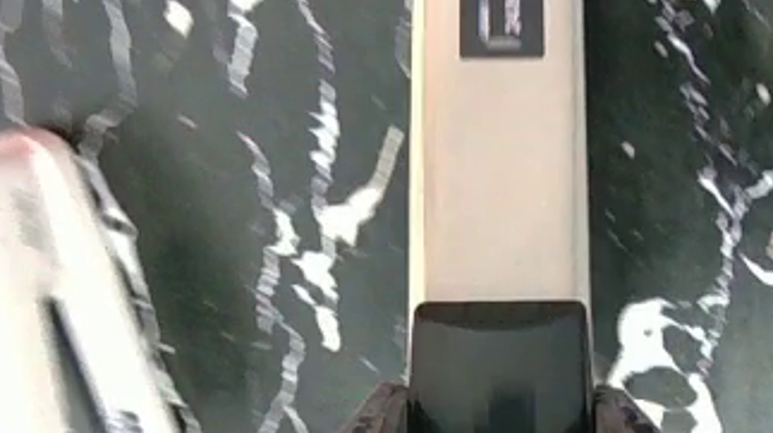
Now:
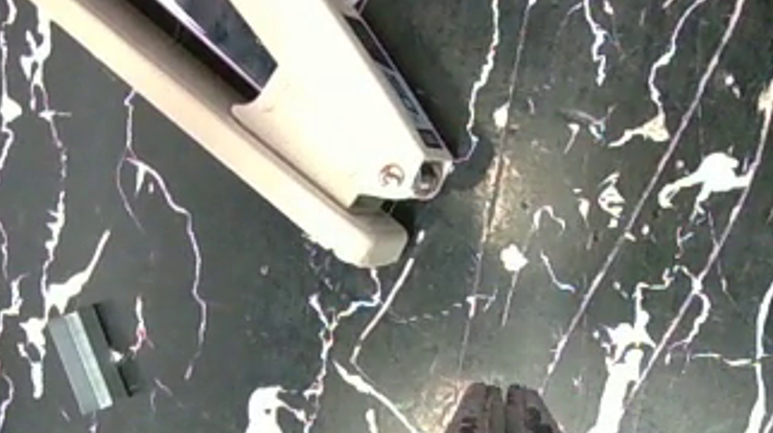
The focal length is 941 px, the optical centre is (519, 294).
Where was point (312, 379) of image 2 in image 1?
[711, 284]
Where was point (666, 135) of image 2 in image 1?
out of view
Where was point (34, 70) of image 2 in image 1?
out of view
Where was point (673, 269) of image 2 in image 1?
out of view
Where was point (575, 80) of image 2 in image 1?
out of view
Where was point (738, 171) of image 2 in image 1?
out of view
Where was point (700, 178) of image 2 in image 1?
out of view
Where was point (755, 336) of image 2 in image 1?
out of view
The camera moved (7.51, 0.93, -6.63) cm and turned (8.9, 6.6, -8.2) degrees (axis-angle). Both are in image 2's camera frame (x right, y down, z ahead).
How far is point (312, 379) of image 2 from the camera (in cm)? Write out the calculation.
Match in image 1: (711, 284)
Lens distortion: small
Without the rotation = (711, 284) rotated by (-8.9, -6.6, 8.2) degrees = (591, 450)
Shift in x = 591 - 312 = 279 px
Pixels from centre = 591 - 519 = 72 px
Depth = (focal length * move right - pixels from centre * move ahead) / shift = (941 * 7.51 - 72 * (-6.63)) / 279 = (7066.91 - (-477.36)) / 279 = 7544.27 / 279 = 27.0 cm
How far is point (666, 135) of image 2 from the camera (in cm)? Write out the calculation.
Match in image 1: out of view, so can't triangulate
Depth ≈ 22.7 cm
